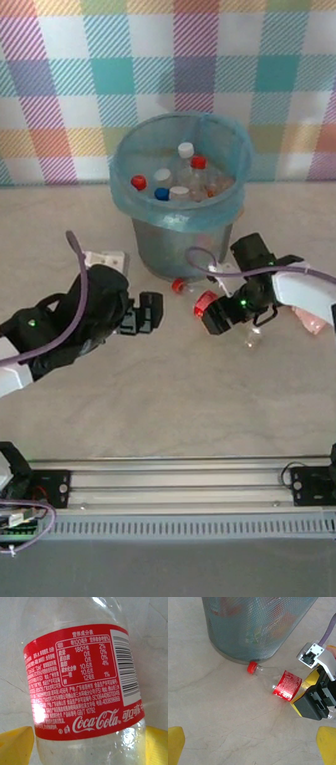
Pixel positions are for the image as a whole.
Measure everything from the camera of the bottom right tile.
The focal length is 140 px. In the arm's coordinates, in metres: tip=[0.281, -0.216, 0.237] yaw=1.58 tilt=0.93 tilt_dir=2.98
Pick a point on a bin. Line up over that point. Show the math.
Bin: pixel (254, 628)
Going straight down, the gripper lands at: (226, 744)
Offset right in the picture ≈ 0.028 m
Offset up in the picture ≈ 0.183 m
Picture right, in the arm's axes = (cos(yaw), sin(yaw)) = (cos(1.58), sin(1.58)) = (-0.009, 1.000)
Picture up, in the arm's axes = (-sin(yaw), cos(yaw)) = (-1.000, -0.009)
Move = offset right × picture right + offset up × picture up = 0.028 × (-0.009, 1.000) + 0.183 × (-1.000, -0.009) = (-0.183, 0.026) m
Target = tip + move = (0.281, -0.216) + (-0.183, 0.026) = (0.098, -0.190) m
Distance to move = √((-0.183)² + 0.026²) = 0.185 m
Lined up before moving (within 0.02 m)? 0.185 ≥ 0.02, so no
